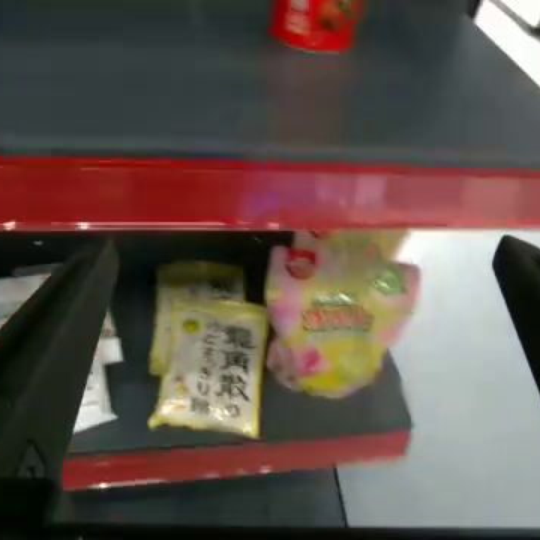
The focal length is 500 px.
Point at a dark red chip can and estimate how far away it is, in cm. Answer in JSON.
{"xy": [302, 29], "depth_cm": 38.6}
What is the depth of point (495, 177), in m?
0.319
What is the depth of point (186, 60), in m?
0.365
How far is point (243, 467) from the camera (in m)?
0.627
